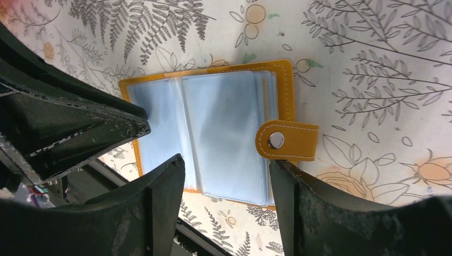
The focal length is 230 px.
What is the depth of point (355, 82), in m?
0.125
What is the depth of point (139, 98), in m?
0.203
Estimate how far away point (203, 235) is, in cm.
22.6
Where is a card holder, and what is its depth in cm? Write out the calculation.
Position in the image: (212, 106)
Edge pixels: (214, 67), (229, 199)
Span in the image = √((229 - 214)² + (199 - 67)²) = 133 px
Real span ≈ 10.0 cm
Distance from the camera = focal length × real span / span in the image = 230 × 10.0 / 133 = 17.3 cm
